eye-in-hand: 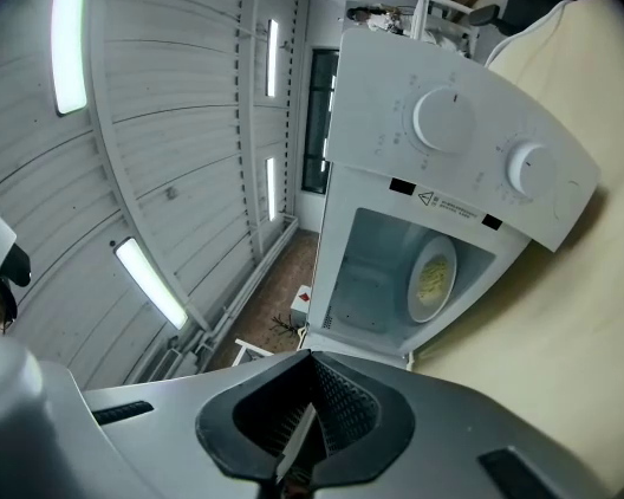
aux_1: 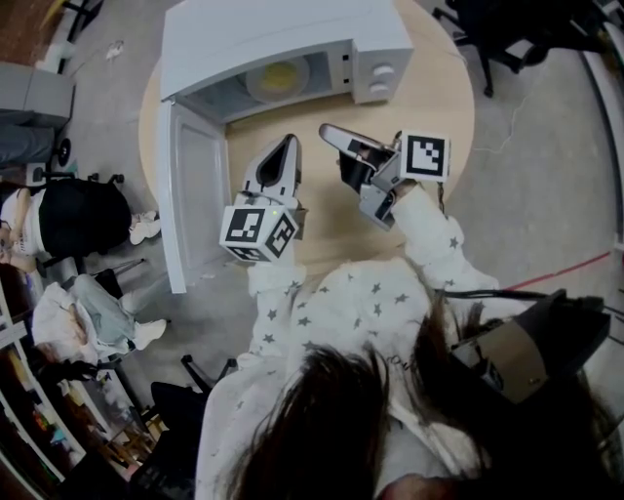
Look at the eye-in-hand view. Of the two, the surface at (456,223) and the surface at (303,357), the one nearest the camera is the surface at (303,357).
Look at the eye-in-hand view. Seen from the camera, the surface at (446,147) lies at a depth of 9.6 centimetres.
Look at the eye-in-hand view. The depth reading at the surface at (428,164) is 11.5 centimetres.
